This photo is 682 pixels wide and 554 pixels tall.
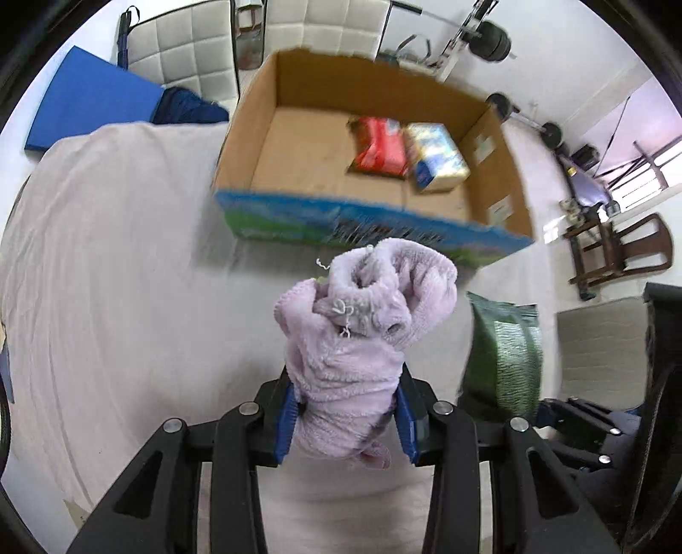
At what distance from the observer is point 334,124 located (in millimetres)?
331

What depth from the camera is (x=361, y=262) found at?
0.329 feet

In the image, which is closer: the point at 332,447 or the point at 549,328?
the point at 332,447

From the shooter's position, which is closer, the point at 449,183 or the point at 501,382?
the point at 501,382

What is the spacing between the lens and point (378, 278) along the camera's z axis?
0.298 feet

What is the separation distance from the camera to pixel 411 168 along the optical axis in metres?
0.321

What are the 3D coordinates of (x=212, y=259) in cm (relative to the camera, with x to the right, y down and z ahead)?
(-14.4, -2.8, 25.9)

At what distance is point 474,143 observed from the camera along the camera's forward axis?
325 mm

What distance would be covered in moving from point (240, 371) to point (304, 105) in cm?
37.6

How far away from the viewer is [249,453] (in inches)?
2.37

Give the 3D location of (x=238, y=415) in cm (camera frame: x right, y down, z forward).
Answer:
(-3.5, 4.2, 7.2)

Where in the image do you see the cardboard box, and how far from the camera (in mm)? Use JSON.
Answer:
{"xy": [299, 140], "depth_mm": 314}

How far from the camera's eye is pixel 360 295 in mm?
85

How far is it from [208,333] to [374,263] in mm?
215

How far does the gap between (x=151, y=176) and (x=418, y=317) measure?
37.3cm

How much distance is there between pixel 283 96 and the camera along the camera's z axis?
0.311 metres

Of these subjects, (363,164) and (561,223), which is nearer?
(363,164)

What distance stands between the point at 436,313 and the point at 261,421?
7.1 cm
